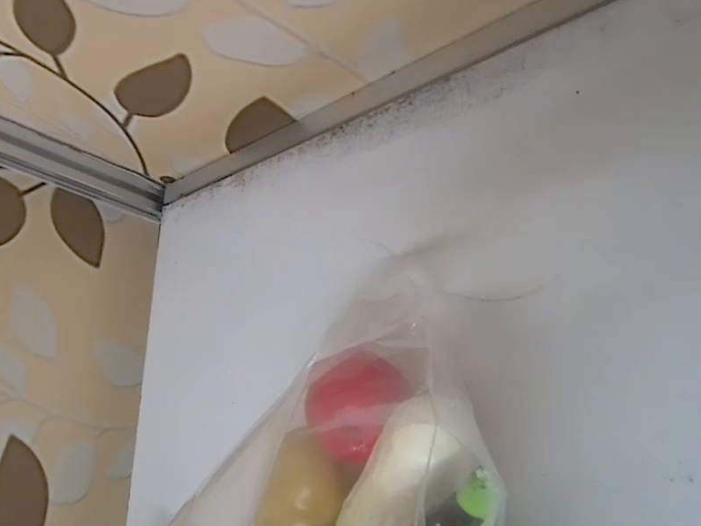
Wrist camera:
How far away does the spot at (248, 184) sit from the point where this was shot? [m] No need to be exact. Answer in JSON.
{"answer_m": 0.54}
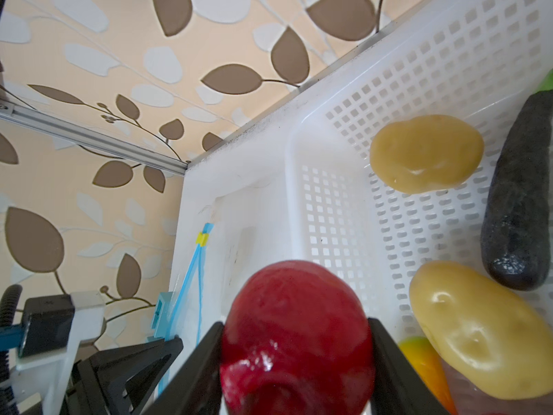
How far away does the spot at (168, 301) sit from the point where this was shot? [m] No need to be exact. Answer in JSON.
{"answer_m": 0.54}
